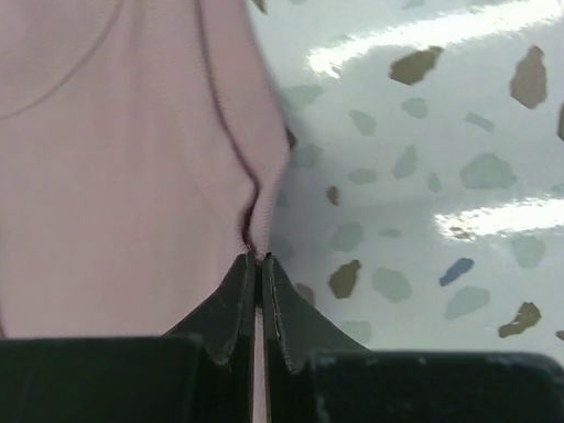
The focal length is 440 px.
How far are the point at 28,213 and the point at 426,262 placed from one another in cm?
19.6

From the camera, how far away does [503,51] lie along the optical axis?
6.19 inches

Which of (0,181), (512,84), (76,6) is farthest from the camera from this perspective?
(0,181)

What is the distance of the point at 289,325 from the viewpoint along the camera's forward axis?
0.279ft

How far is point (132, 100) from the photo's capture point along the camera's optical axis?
7.46 inches

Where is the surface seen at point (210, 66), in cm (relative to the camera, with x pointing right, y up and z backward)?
(-2.9, 6.0, -17.8)

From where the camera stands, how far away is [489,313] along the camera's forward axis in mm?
185

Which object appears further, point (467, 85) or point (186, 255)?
point (186, 255)

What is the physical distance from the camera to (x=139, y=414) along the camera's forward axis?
0.030m

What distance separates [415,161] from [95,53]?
0.145 metres

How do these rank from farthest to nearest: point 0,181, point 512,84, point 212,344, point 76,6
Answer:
point 0,181, point 76,6, point 512,84, point 212,344

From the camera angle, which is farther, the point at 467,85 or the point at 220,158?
the point at 220,158

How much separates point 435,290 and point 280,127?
95 mm

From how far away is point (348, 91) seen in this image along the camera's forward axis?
17.2cm

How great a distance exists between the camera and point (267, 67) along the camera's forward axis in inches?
6.89

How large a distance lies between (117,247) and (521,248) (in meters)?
0.181

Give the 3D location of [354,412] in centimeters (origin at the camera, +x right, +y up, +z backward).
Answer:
(0.5, -1.4, -3.1)

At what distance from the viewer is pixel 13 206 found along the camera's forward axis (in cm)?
21.8

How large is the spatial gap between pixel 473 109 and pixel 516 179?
0.032m

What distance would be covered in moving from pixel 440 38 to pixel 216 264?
0.132 metres

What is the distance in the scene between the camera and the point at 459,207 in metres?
0.176

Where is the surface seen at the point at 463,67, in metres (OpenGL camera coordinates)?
(0.066, 0.053, -0.161)

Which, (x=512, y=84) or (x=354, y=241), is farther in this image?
(x=354, y=241)
